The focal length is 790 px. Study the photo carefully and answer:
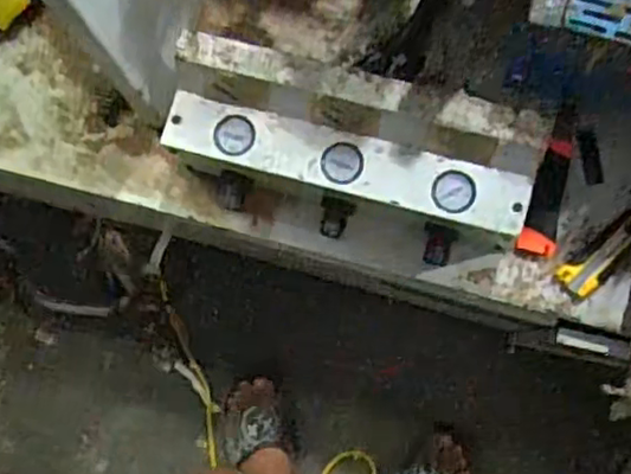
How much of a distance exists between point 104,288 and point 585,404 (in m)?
0.883

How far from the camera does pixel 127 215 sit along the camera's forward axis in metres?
1.459

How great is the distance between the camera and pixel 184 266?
1.452 meters

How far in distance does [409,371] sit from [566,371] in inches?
10.39

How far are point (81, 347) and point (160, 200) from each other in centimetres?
70.3

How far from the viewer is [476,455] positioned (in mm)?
1348

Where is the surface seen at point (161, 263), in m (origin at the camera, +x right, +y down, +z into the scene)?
(-0.284, 0.049, 1.451)

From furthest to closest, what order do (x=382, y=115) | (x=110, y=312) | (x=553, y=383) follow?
(x=110, y=312), (x=553, y=383), (x=382, y=115)

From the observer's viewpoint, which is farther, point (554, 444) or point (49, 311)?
point (49, 311)

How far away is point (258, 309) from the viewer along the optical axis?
1444 millimetres

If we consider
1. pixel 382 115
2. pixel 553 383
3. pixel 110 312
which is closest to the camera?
pixel 382 115

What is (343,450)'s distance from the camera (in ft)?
4.608

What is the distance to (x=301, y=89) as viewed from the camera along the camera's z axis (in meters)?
0.741

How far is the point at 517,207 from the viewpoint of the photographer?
0.728 meters

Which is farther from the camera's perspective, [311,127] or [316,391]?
[316,391]

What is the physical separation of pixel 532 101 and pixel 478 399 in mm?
680

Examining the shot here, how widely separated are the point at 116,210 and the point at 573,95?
92.0 cm

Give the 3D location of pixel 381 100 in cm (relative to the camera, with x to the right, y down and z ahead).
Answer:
(6.1, -12.6, 72.7)

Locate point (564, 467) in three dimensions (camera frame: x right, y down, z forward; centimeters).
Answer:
(41.8, 38.7, 132.0)

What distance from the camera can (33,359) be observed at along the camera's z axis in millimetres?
1491

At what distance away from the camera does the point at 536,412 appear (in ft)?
4.379

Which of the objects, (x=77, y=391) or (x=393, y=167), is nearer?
(x=393, y=167)

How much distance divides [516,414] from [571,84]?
71.2 centimetres
